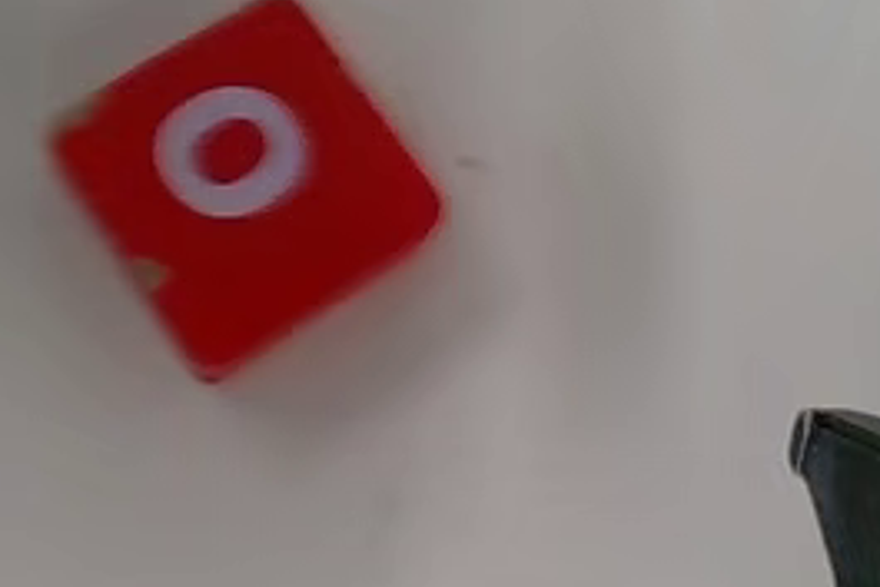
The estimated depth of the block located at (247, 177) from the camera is 15.5 centimeters.
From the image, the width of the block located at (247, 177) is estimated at 3.6 centimeters.
